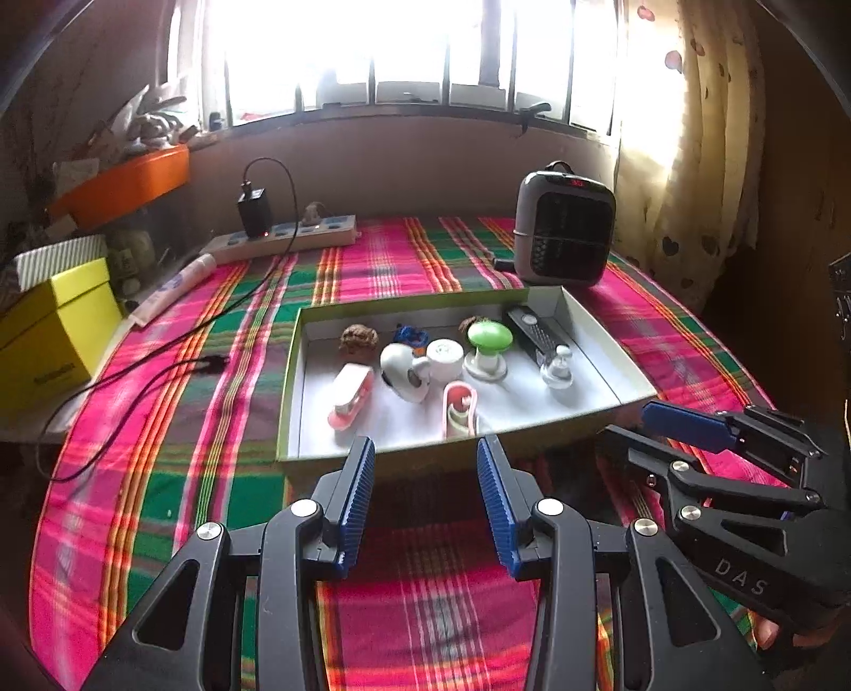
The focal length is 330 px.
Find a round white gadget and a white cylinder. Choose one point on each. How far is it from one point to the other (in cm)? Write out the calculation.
Round white gadget: at (405, 369), depth ~ 20.9 cm
White cylinder: at (445, 359), depth ~ 23.0 cm
Difference in the image plane ~ 2.8 cm
Depth difference = 23.0 - 20.9 = 2.1 cm
Straight-line distance = sqrt(difference in the image plane**2 + depth difference**2) = sqrt(2.8**2 + 2.1**2) = 3.5 cm
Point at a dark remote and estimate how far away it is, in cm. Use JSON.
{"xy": [535, 332], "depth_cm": 25.3}
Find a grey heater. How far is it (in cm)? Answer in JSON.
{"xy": [564, 223], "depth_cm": 30.7}
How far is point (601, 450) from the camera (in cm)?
13.3
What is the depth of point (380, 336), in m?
0.28
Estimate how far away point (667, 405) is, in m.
0.14
